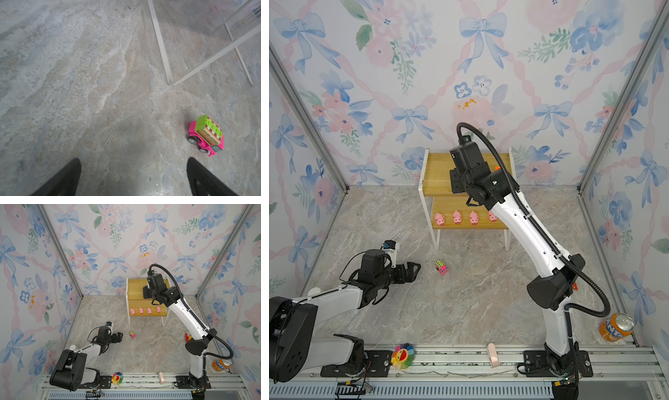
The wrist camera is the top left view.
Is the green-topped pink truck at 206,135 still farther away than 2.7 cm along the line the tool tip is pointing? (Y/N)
Y.
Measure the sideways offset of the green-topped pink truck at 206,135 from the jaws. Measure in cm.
right 9
